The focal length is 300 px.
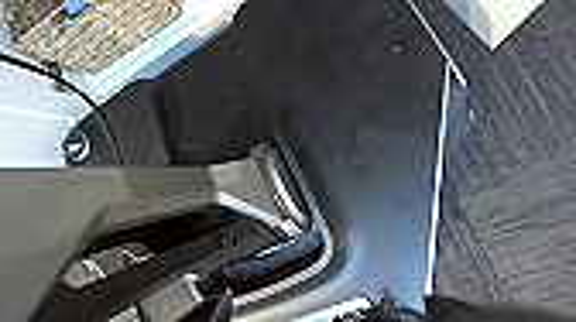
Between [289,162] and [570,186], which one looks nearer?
[289,162]

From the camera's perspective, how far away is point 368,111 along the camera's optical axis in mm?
389

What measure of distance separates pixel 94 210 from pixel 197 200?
3.61 inches

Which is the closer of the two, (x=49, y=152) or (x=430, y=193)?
(x=430, y=193)

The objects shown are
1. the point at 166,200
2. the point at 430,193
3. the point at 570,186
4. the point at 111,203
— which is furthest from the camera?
the point at 570,186

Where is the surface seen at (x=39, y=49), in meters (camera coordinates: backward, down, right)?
(-0.631, -0.243, -0.512)

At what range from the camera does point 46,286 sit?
114 mm

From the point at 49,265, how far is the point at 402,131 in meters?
0.362

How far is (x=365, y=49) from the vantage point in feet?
1.313

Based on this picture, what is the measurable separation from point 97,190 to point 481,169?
0.670 m

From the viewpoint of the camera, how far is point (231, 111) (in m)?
0.495

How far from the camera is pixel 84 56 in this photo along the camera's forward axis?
0.699 metres

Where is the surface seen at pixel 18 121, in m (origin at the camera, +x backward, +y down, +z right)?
(-0.590, -0.084, -0.519)

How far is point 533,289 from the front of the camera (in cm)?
56.9

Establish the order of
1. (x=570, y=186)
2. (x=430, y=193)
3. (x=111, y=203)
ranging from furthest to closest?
(x=570, y=186) > (x=430, y=193) > (x=111, y=203)

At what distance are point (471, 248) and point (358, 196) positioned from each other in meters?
0.383

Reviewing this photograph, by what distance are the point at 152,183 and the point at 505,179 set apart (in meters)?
0.658

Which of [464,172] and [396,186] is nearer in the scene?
[396,186]

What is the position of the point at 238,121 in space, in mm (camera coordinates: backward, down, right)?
(-485, -68, -67)

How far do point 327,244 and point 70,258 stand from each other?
0.931ft

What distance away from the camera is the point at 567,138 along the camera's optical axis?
0.560m

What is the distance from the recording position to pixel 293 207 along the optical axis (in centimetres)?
33.2

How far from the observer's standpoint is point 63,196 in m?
0.135
